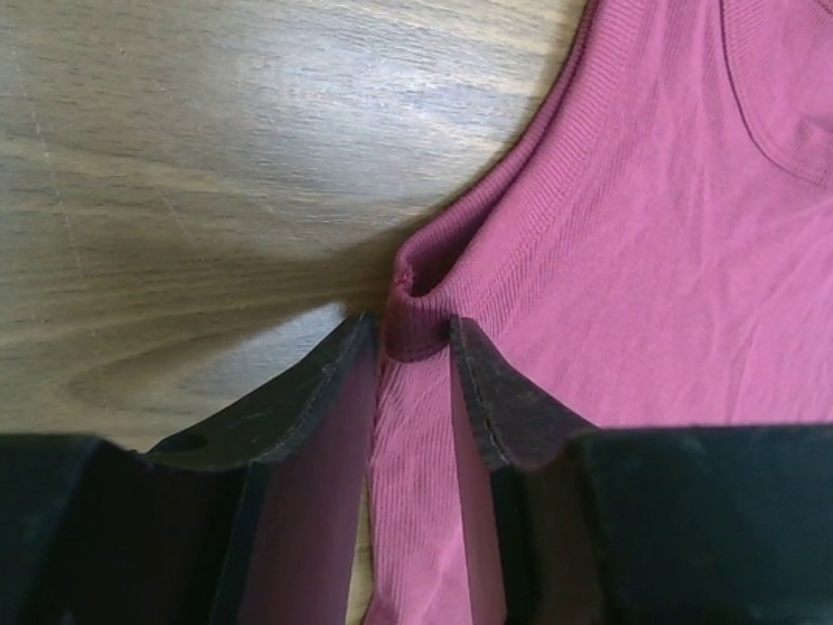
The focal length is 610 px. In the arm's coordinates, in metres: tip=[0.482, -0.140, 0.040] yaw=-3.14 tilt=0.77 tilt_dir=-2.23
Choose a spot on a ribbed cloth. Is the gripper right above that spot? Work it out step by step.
Ribbed cloth: at (695, 247)
Going straight down, the gripper lands at: (386, 309)
Offset right in the picture: about 0.131 m
Offset up in the picture: about -0.005 m (measured in the arm's xy plane; from this camera angle, the point appears above the landing spot)
Picture right, in the arm's axes = (cos(yaw), sin(yaw)) = (cos(-3.14), sin(-3.14)) = (-1.000, -0.002)
Picture up, in the arm's axes = (-sin(yaw), cos(yaw)) = (0.002, -1.000)
Move = offset right * picture right + offset up * picture up = 0.131 * (-1.000, -0.002) + (-0.005) * (0.002, -1.000) = (-0.131, 0.005) m
New position = tip + move = (0.482, -0.140) + (-0.131, 0.005) = (0.351, -0.135) m
Length of the move = sqrt((-0.131)^2 + 0.005^2) = 0.131 m
Lined up (within 0.02 m)? 0.131 >= 0.02, so no
